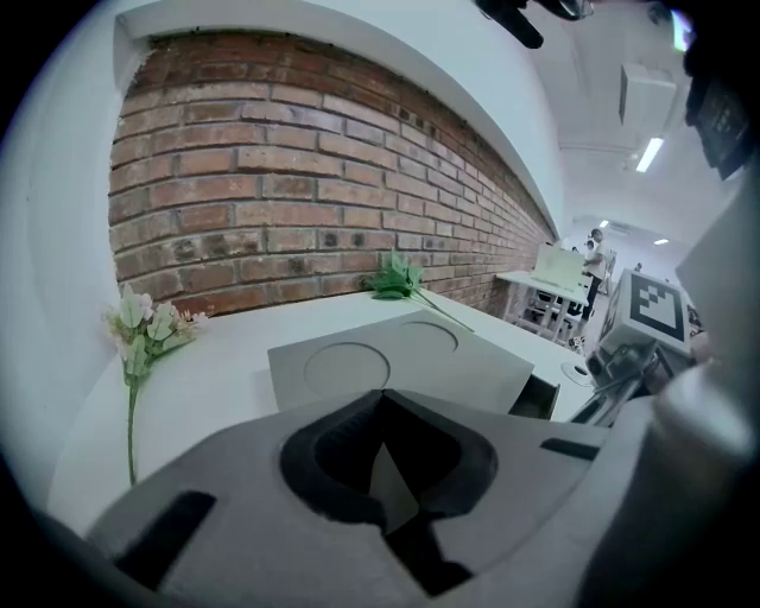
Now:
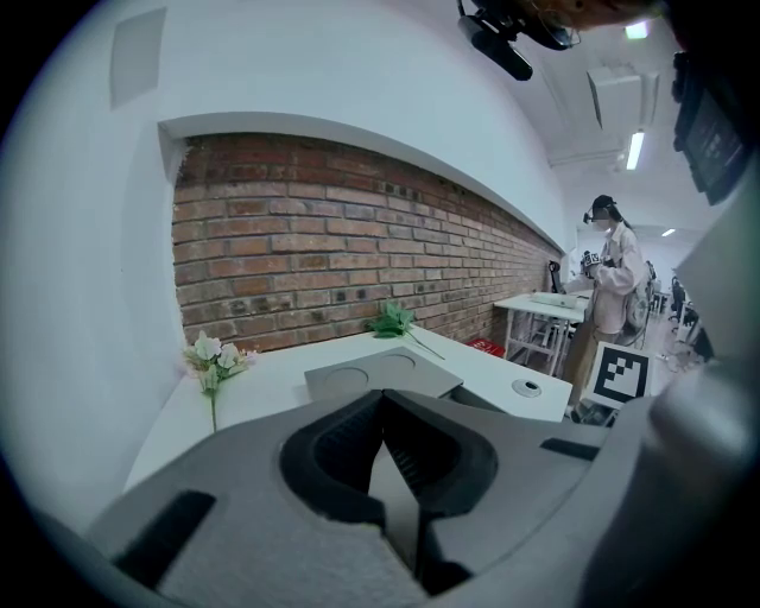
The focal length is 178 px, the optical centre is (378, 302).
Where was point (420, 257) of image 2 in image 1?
[433, 205]
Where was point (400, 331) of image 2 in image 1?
[408, 292]
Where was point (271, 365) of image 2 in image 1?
[226, 336]
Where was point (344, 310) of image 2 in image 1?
[335, 260]
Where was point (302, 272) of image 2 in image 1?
[277, 200]
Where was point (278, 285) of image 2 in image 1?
[241, 217]
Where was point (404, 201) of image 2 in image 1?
[420, 133]
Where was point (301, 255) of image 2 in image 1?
[277, 176]
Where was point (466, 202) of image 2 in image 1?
[483, 156]
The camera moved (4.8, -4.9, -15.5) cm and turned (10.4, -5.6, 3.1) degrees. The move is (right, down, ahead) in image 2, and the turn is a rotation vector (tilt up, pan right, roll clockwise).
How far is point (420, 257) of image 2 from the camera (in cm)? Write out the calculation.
In image 1: (433, 205)
Lens distortion: too large to triangulate
Depth by eye: about 76.1 cm
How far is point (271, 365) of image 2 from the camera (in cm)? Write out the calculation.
In image 1: (226, 336)
Lens distortion: too large to triangulate
Depth by eye: about 42.7 cm
